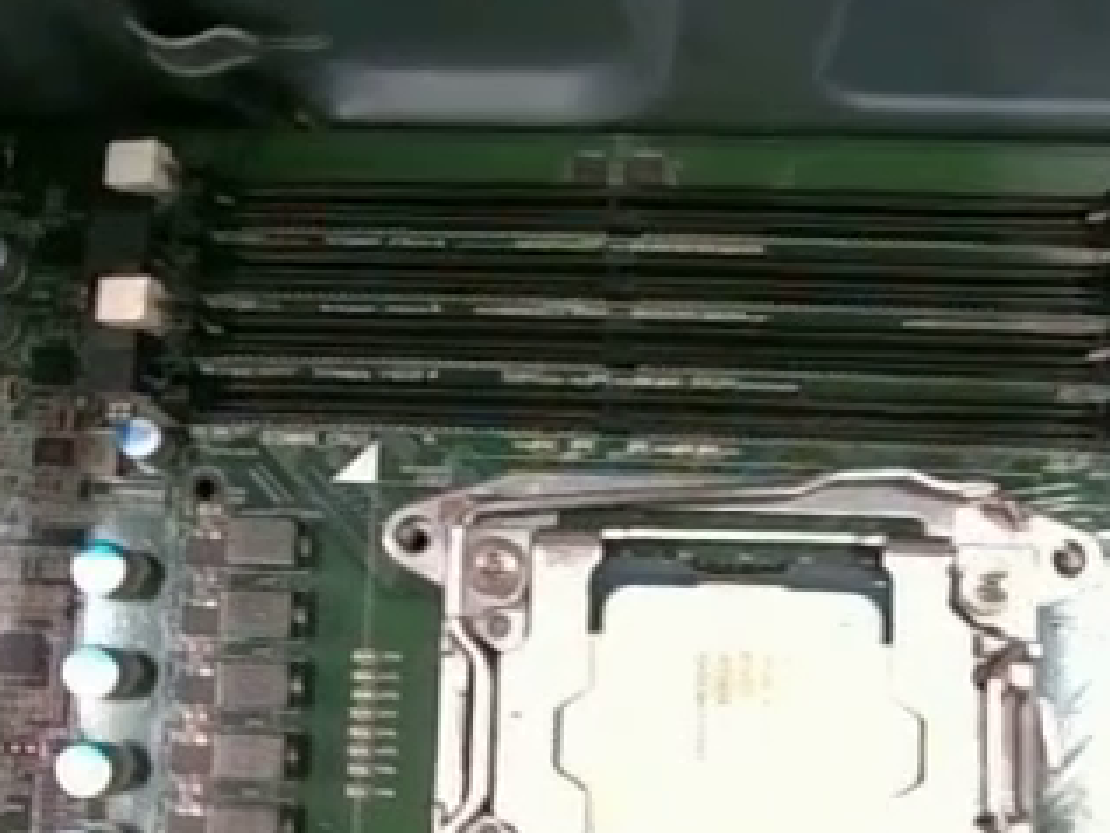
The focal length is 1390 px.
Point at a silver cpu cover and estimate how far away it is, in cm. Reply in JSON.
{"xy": [730, 698], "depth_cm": 19.1}
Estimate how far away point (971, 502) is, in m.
0.198
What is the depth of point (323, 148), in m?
0.213
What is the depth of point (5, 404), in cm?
21.2
